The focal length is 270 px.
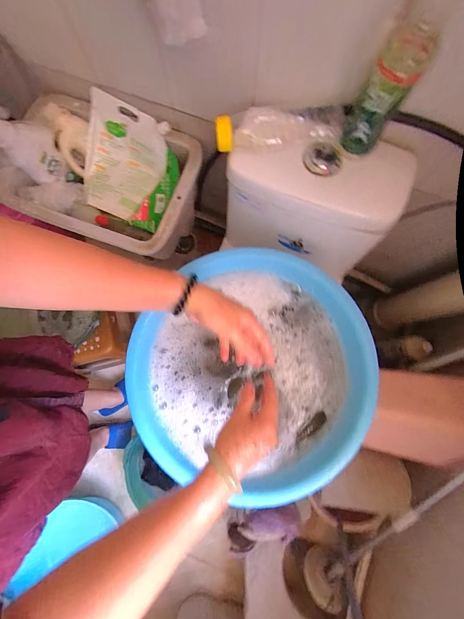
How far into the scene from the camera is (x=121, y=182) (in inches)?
30.89

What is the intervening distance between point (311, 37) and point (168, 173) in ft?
1.407

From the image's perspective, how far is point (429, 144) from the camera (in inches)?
21.60

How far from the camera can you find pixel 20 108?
793 mm

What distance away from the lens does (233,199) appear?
605 mm

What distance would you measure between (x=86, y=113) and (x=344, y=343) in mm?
868

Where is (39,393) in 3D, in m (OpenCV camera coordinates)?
(-0.442, 0.192, 0.619)

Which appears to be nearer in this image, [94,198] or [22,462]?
[22,462]

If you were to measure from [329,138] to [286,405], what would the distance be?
0.505 m

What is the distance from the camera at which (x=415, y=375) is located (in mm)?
660

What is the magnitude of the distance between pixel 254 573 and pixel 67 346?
862mm

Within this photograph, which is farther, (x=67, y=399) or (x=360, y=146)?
(x=67, y=399)

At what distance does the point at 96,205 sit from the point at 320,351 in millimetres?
719

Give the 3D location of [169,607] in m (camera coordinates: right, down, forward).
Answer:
(-0.206, 0.985, 0.891)

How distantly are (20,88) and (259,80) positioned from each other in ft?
2.211

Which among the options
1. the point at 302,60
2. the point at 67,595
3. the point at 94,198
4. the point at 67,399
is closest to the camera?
the point at 67,595

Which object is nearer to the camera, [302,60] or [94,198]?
[302,60]

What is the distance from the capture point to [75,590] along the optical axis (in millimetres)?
235

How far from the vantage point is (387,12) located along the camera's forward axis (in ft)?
1.333

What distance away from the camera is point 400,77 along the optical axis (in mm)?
370

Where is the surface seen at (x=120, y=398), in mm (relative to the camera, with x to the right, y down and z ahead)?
(-411, 329, 996)

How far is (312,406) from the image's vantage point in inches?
20.56

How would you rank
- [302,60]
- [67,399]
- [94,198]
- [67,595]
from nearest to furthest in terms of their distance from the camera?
1. [67,595]
2. [302,60]
3. [67,399]
4. [94,198]
